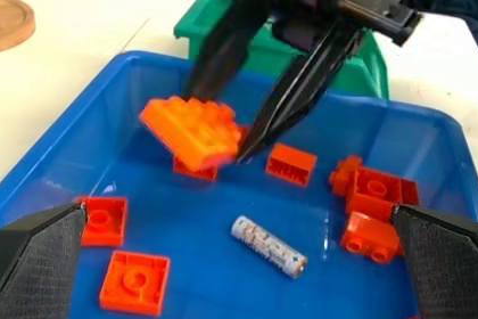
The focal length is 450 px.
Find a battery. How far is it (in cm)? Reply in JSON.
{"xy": [268, 246], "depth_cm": 25.2}
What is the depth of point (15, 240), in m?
0.073
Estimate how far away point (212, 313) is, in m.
0.230
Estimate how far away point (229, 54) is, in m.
0.209
